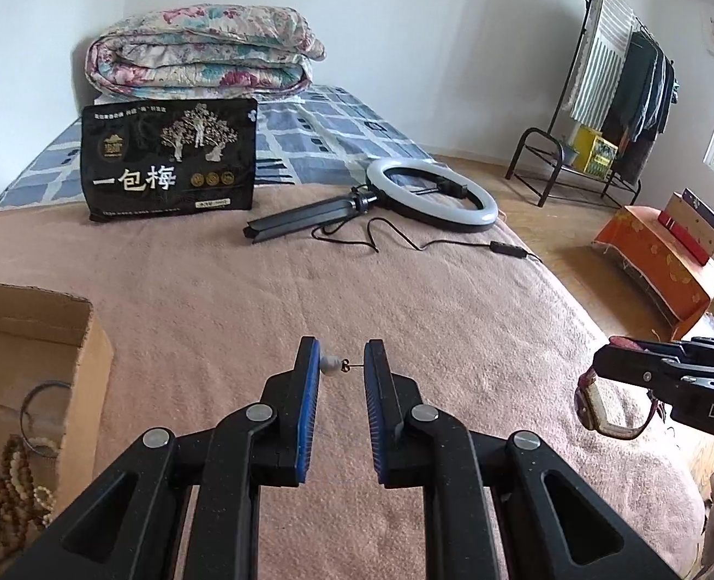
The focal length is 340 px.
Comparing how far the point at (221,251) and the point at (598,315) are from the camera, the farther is the point at (598,315).
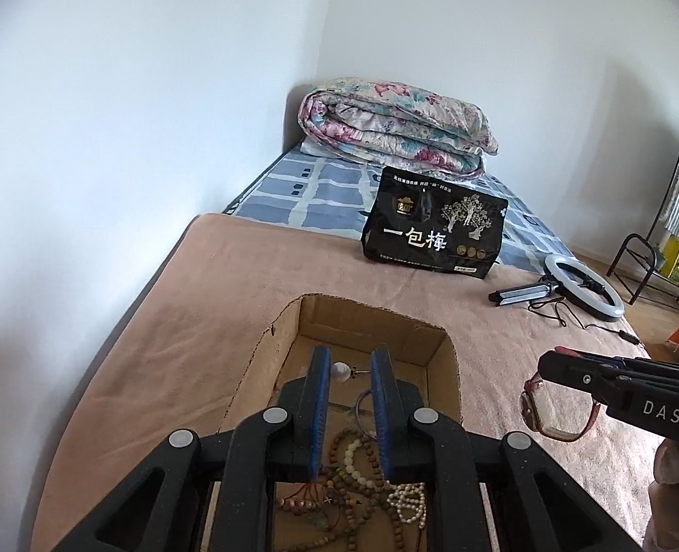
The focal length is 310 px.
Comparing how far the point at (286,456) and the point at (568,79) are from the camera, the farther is the point at (568,79).
